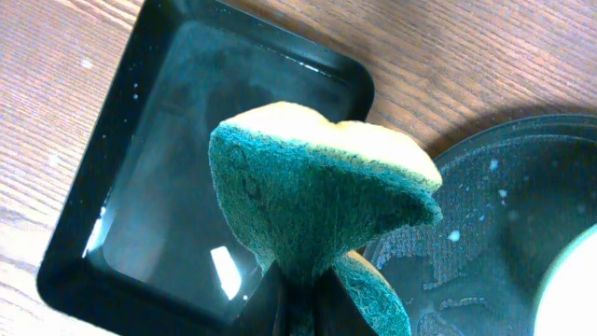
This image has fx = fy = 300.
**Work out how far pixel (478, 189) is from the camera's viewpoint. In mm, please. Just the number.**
269

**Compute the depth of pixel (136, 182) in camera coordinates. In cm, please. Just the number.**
27

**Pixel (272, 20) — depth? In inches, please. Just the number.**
10

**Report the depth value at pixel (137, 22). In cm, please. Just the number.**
22

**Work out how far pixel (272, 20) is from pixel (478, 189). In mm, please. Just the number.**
237

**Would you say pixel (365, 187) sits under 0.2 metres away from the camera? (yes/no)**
yes

